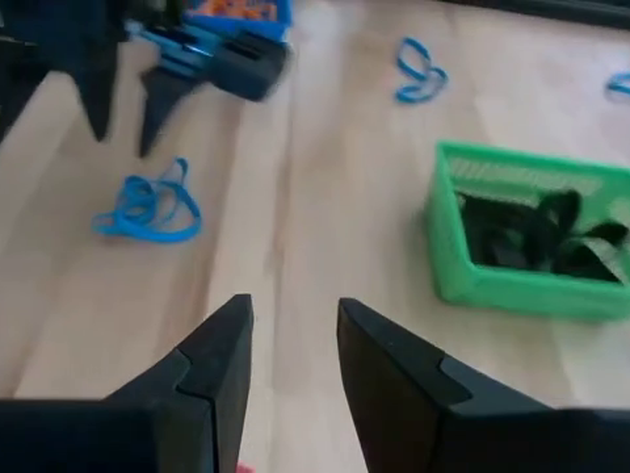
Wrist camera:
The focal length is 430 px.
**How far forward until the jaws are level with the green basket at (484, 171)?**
21.8 cm

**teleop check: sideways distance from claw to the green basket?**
15.8 cm to the right

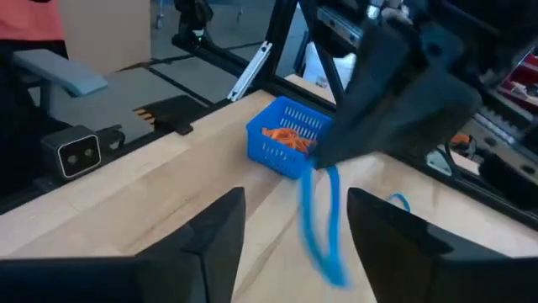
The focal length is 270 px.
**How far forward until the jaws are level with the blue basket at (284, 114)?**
41.0 cm

